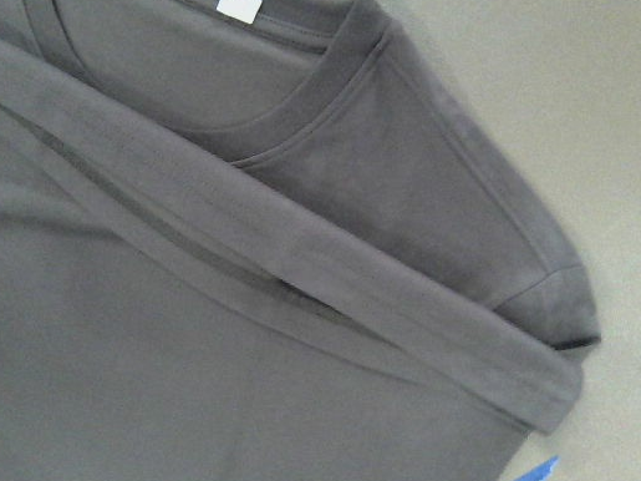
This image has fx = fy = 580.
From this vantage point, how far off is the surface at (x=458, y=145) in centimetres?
26.8cm
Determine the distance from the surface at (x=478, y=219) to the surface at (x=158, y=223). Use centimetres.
16.4cm
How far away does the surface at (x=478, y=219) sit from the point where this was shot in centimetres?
27.2cm
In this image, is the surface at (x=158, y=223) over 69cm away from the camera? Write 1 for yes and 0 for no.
0
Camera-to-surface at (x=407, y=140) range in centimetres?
27.4cm
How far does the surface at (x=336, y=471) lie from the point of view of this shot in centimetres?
30.8cm
